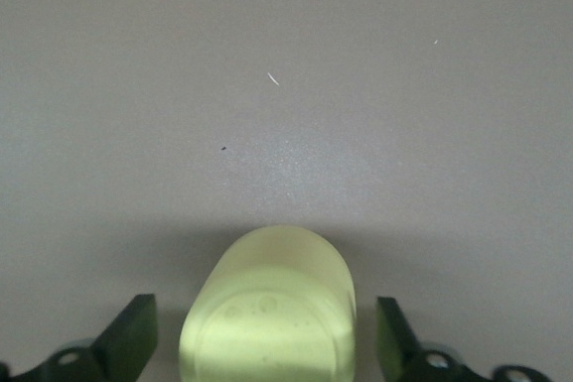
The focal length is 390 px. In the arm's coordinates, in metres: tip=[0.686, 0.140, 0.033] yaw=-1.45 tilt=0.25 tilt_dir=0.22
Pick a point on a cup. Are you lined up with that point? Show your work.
Cup: pixel (269, 320)
Going straight down, the gripper lands at: (270, 308)
Offset right in the image ≈ 0.004 m
Offset up in the image ≈ 0.007 m (measured parallel to the ground, though from here the point appears below the landing spot)
Image right, in the arm's axes = (cos(yaw), sin(yaw)) = (cos(-1.45), sin(-1.45)) = (0.121, -0.993)
Image up, in the arm's axes = (-sin(yaw), cos(yaw)) = (0.993, 0.121)
Move = offset right × image right + offset up × image up = 0.004 × (0.121, -0.993) + 0.007 × (0.993, 0.121) = (0.007, -0.003) m
New position = tip + move = (0.686, 0.140) + (0.007, -0.003) = (0.693, 0.137) m
Distance to move = √(0.007² + (-0.003)²) = 0.008 m
Lined up (within 0.02 m)? 0.008 < 0.02, so yes
